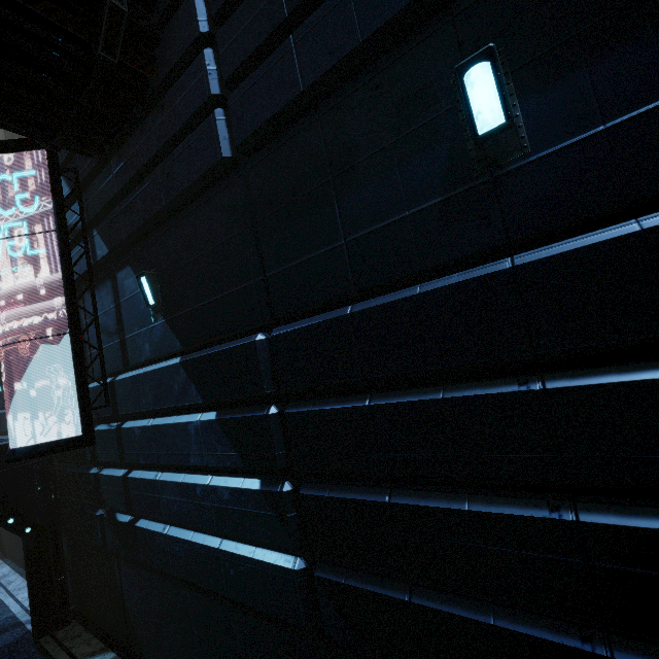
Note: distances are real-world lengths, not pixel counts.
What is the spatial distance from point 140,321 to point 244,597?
16.1 ft

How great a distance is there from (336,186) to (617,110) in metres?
2.37

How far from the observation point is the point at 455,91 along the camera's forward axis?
290 cm

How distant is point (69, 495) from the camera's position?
8.38m

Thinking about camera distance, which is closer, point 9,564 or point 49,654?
point 49,654

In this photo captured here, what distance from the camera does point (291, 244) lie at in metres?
4.07

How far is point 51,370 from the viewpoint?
852 cm

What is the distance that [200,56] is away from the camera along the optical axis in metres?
4.61

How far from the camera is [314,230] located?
3.86 m

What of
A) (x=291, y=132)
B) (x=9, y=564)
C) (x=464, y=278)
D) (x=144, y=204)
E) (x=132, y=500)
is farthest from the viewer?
(x=9, y=564)

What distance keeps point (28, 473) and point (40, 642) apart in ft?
13.3

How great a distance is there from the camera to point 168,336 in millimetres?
5785

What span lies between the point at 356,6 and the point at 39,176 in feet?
31.8

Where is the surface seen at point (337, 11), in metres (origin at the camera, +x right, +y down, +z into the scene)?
(0.08, -3.20, 3.32)

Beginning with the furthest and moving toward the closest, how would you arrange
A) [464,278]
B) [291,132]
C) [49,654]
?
1. [49,654]
2. [291,132]
3. [464,278]

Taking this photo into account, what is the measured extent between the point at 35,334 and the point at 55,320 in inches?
41.9

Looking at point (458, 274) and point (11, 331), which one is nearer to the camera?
point (458, 274)

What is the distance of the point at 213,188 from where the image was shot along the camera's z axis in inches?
193

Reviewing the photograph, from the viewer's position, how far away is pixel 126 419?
6855mm

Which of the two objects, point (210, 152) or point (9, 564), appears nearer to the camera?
point (210, 152)

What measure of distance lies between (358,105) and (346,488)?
13.4 ft

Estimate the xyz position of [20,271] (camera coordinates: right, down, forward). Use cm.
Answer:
(-946, -178, 1008)

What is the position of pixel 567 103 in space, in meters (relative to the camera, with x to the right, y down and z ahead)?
(1.78, -1.69, 2.46)
